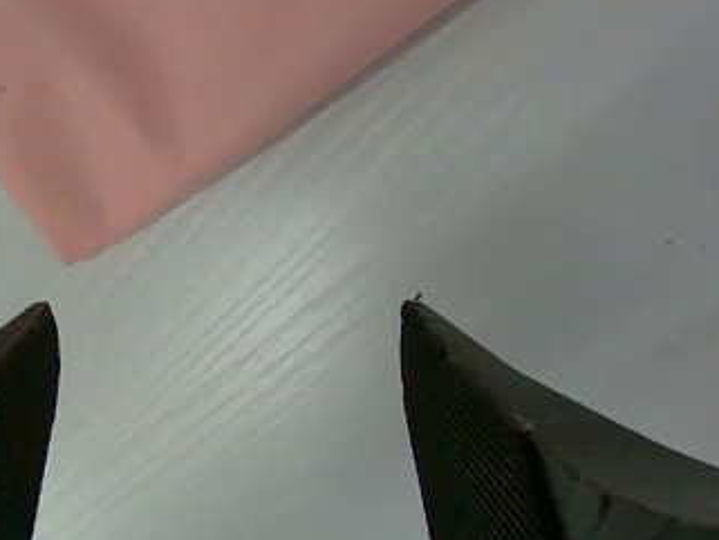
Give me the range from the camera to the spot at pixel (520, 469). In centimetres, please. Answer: 9.6 cm
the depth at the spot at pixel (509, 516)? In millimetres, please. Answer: 101 mm
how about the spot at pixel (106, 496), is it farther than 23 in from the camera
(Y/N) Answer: N
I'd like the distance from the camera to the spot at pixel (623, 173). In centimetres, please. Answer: 21.8 cm
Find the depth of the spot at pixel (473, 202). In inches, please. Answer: 8.8 in
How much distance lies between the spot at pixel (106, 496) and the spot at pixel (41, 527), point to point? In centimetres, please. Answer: 2.7 cm
